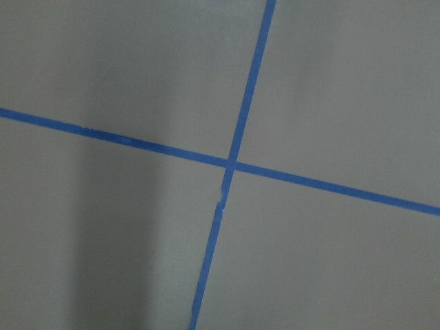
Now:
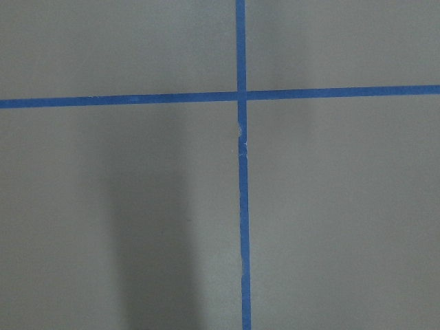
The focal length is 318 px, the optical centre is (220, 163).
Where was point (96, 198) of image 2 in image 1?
[60, 228]
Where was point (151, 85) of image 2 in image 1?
[145, 131]
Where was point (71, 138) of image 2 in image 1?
[51, 163]
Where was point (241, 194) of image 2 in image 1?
[207, 258]
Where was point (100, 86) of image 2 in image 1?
[94, 119]
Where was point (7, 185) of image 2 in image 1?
out of view
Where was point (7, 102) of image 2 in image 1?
out of view
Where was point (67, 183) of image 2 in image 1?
[35, 206]
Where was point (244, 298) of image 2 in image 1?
out of view
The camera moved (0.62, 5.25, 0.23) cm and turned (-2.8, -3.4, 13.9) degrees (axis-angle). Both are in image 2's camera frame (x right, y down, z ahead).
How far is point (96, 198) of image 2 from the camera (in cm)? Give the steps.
Same point in image 1: (60, 228)
Lens distortion: small
With the camera's turn undone = (60, 228) rotated by (2.8, 3.4, -13.9) degrees = (102, 243)
Disparity in y = 243 - 198 = 45 px
Pixels from centre = 243 - 163 = 80 px
Depth = (focal length * move down - pixels from centre * move ahead) / disparity = (318 * 5.25 - 80 * 0.23) / 45 = (1669.5 - 18.4) / 45 = 1651.1 / 45 = 36.7 cm
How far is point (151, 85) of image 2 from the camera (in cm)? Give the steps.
Same point in image 1: (145, 131)
Lens distortion: small
With the camera's turn undone = (145, 131) rotated by (2.8, 3.4, -13.9) degrees = (157, 132)
Disparity in y = 132 - 85 = 47 px
Pixels from centre = 132 - 163 = -31 px
Depth = (focal length * move down - pixels from centre * move ahead) / disparity = (318 * 5.25 - (-31) * 0.23) / 47 = (1669.5 - (-7.13)) / 47 = 1676.63 / 47 = 35.7 cm
